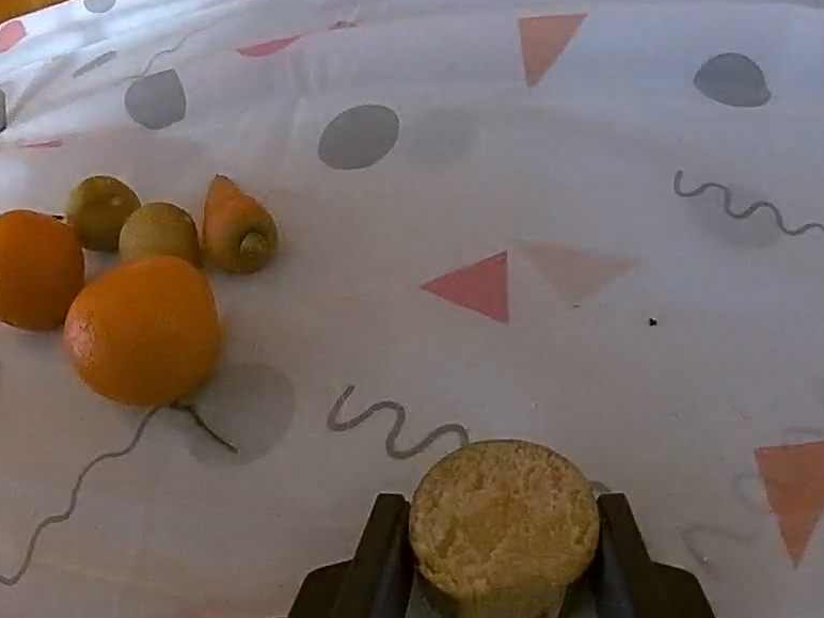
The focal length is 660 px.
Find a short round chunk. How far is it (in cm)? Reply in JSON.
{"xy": [506, 538], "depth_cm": 10.3}
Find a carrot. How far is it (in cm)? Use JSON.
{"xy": [237, 231], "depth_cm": 17.3}
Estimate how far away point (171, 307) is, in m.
0.142
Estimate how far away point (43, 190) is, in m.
0.217
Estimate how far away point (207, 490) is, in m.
0.137
